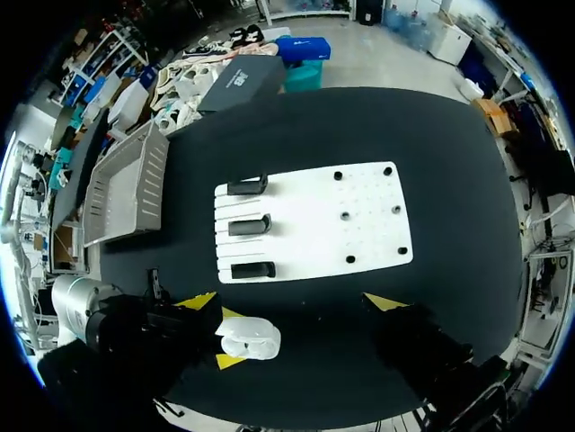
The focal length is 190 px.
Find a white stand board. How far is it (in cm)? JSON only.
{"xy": [346, 225], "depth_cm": 25.9}
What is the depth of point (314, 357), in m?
0.247
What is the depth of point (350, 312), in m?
0.250
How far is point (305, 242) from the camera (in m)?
0.265
